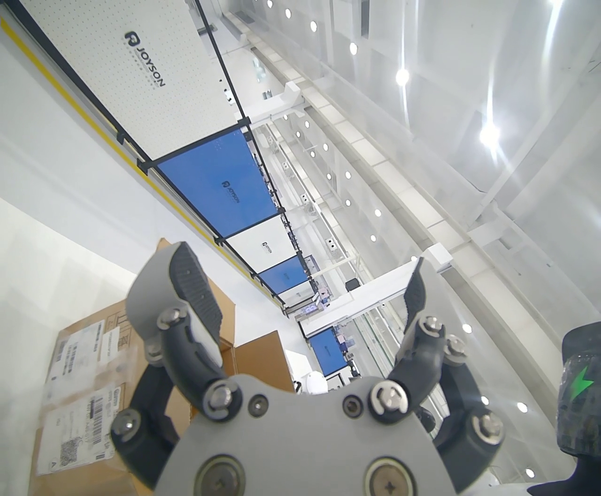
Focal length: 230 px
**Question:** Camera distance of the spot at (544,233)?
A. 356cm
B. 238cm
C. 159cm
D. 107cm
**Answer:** A

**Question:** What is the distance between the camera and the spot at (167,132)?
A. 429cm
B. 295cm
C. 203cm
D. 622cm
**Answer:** C

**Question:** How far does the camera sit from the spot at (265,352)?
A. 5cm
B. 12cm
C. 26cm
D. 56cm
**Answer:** D

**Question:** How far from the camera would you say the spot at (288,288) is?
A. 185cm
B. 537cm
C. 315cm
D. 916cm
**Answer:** B

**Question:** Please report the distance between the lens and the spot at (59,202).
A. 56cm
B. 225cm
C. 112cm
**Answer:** C

